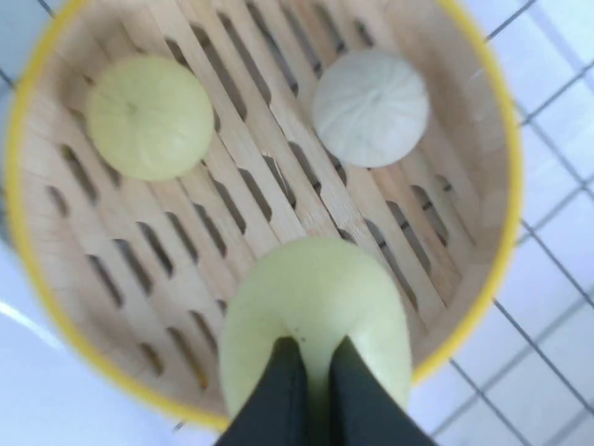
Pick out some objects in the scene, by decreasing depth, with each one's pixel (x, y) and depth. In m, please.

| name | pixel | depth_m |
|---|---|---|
| round wooden basket | [140, 277] | 0.281 |
| white round object | [370, 108] | 0.255 |
| yellow-green round object | [150, 118] | 0.253 |
| yellow-green round object | [319, 292] | 0.116 |

